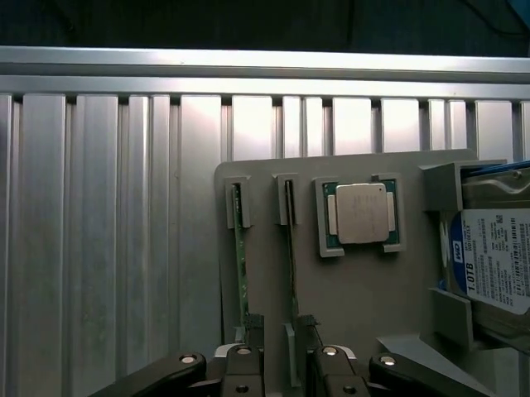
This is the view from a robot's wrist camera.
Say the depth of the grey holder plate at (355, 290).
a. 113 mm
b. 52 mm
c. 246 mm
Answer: c
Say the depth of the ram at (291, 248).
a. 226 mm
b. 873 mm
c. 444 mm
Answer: a
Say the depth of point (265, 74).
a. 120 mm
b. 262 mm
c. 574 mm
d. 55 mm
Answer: b
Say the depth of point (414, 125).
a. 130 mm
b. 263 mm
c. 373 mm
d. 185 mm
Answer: b
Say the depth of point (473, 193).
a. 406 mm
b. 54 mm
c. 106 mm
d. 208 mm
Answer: d
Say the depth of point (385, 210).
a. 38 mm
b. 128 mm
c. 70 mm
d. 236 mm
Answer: d
